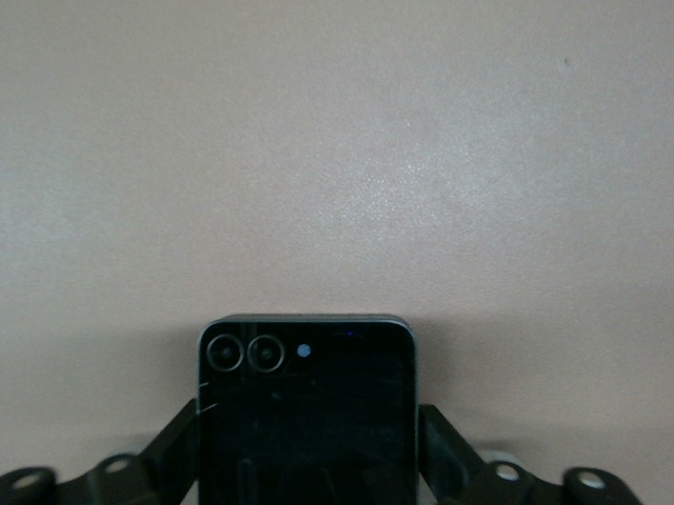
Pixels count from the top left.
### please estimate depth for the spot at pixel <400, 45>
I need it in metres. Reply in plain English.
Roughly 0.144 meters from the viewpoint.

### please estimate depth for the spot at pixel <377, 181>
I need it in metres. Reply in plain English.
Roughly 0.144 meters from the viewpoint.

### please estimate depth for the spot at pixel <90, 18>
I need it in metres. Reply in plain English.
Roughly 0.150 meters from the viewpoint.

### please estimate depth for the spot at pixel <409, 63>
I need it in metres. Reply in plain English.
Roughly 0.144 meters from the viewpoint.

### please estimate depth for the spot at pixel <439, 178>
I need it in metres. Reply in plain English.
Roughly 0.143 meters from the viewpoint.

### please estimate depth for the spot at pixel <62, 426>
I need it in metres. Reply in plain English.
Roughly 0.149 meters from the viewpoint.

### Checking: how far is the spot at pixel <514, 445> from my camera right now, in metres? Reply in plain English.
Close to 0.140 meters.

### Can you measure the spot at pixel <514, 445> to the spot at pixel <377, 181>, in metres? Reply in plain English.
They're about 0.103 meters apart.

